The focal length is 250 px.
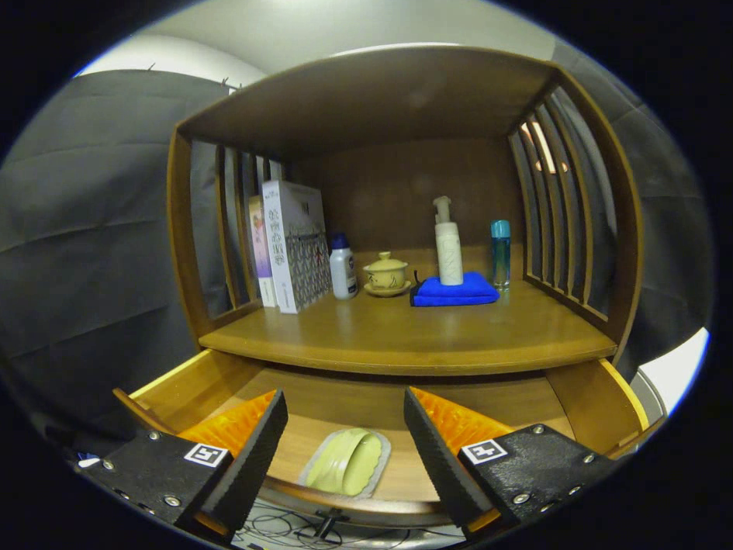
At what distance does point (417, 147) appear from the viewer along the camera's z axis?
0.50m

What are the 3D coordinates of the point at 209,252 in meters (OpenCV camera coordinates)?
(-0.609, -0.109, 0.859)

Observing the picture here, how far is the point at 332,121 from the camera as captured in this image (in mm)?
371

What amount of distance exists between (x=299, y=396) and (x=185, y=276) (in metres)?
0.27

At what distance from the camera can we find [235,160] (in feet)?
1.27

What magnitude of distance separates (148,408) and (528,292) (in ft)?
2.00

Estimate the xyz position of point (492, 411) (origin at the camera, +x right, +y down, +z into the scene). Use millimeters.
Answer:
(174, 202, 260)

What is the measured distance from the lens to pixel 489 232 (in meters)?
0.50

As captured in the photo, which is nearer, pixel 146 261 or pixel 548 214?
pixel 548 214

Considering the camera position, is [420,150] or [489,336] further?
[420,150]

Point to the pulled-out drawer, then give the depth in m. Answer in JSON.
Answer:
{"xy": [181, 384], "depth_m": 0.236}

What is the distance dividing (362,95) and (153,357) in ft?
3.46

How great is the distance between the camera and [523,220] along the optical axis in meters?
0.46

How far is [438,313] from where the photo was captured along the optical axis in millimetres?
353

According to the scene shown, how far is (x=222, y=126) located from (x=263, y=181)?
0.19m

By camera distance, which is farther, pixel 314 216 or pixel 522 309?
pixel 314 216

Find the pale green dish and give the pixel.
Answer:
(347, 461)

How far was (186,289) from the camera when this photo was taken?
293 mm

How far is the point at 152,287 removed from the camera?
66.2 centimetres
